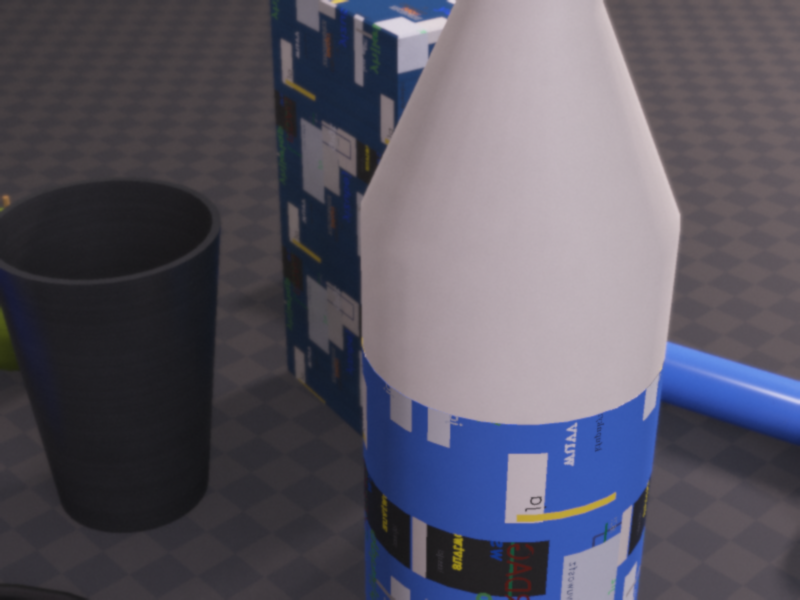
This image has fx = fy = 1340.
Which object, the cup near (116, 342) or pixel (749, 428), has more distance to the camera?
pixel (749, 428)
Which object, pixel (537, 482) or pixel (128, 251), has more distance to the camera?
pixel (128, 251)
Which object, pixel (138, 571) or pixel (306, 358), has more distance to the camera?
pixel (306, 358)
